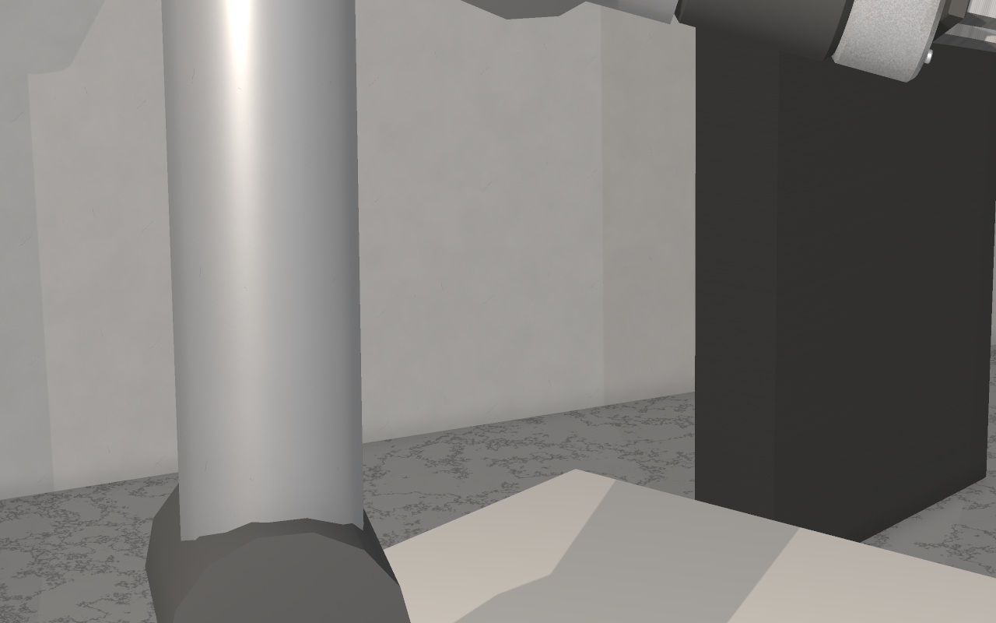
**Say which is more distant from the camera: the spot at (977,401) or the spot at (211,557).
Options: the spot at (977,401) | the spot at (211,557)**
the spot at (977,401)

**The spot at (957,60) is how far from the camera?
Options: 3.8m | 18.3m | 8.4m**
3.8m

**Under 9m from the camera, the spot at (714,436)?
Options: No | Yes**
Yes

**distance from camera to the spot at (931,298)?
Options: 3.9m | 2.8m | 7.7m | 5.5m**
3.9m

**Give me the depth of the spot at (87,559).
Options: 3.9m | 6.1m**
3.9m

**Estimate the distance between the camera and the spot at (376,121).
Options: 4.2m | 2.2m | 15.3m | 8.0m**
4.2m

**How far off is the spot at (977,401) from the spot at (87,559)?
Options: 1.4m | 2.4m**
1.4m

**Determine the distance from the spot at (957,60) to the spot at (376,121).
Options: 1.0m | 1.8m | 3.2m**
1.0m

